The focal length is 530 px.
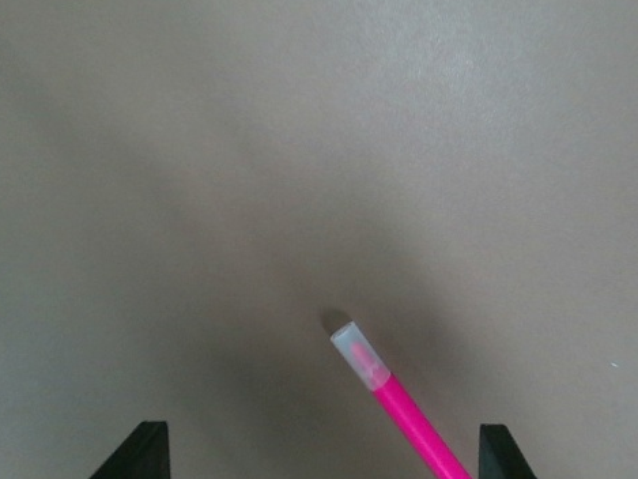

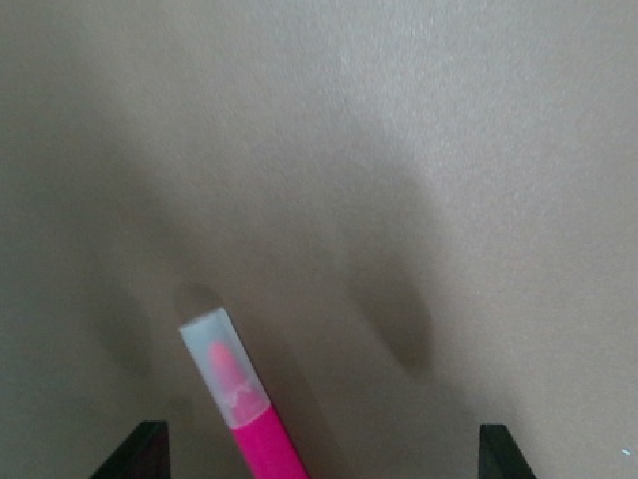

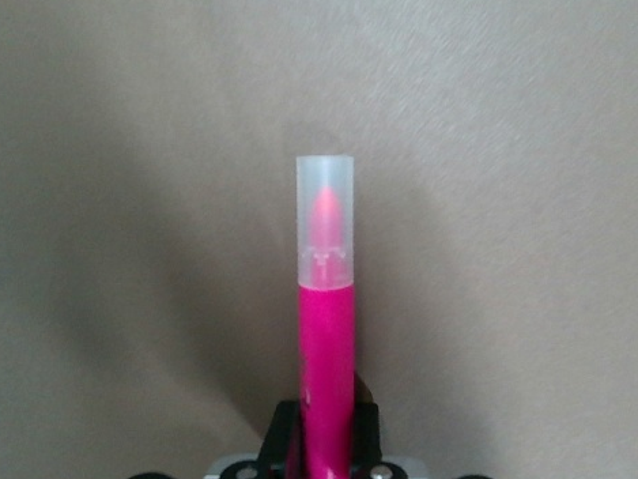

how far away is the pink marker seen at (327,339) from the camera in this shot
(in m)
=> 0.136
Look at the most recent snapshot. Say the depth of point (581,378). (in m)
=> 0.148
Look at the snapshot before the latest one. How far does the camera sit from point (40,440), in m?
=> 0.187
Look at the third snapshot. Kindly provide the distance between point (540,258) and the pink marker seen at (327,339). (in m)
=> 0.065
